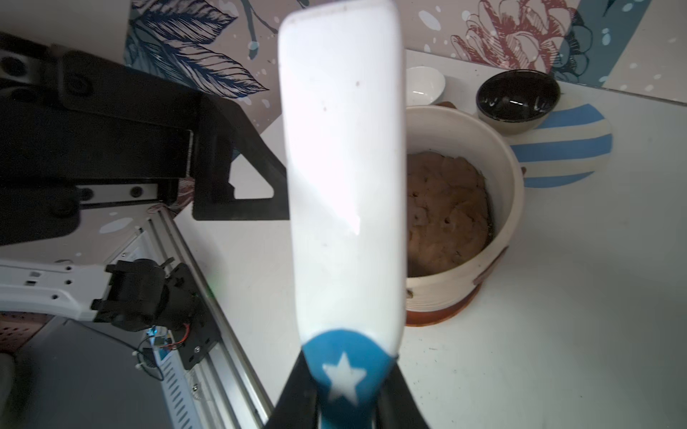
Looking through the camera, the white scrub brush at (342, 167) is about 6.6 cm away.
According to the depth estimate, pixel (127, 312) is 34.7 cm from the camera.
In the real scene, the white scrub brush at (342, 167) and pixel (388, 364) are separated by 5.4 cm, point to point.
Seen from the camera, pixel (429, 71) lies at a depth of 47.6 cm.
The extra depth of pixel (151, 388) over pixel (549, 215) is 6.4 cm.
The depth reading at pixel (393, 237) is 6.6 cm.
